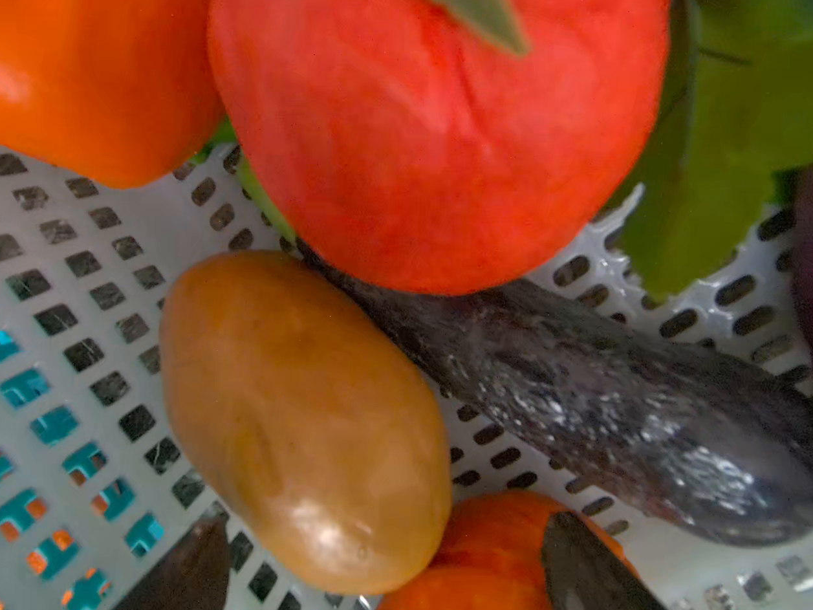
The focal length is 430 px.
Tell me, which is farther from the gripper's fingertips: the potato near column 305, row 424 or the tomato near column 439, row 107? tomato
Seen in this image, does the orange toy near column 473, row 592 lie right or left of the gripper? right
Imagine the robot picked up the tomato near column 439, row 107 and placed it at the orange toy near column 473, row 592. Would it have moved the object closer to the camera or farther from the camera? farther
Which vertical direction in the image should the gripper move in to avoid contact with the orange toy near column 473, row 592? up
